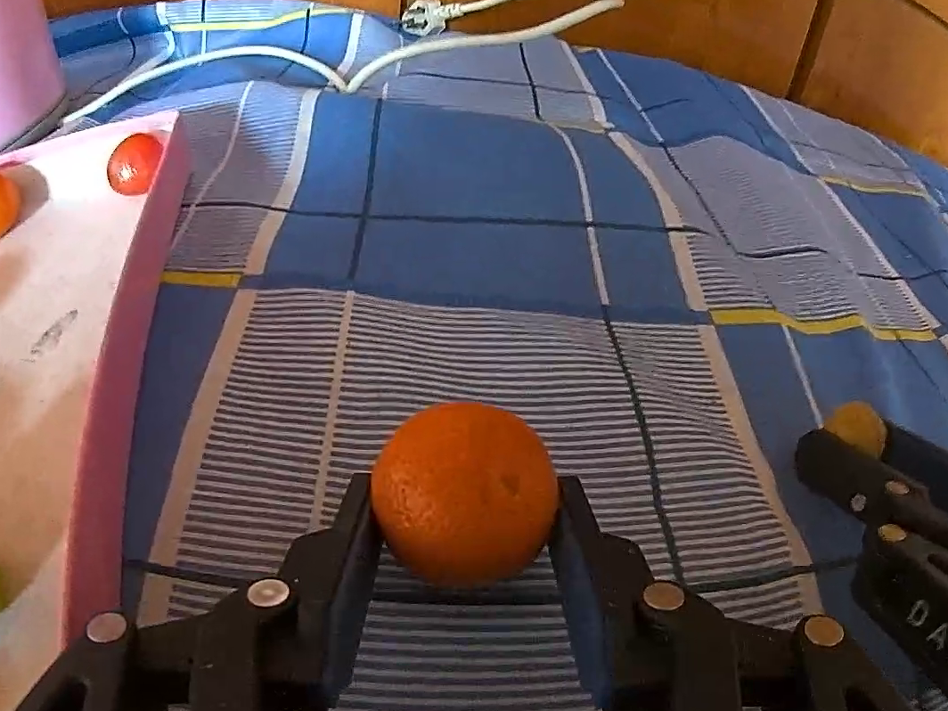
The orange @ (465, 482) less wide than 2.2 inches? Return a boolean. true
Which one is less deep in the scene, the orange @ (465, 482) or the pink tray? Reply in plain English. The closer one is the orange.
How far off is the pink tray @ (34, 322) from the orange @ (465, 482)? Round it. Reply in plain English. ~7 inches
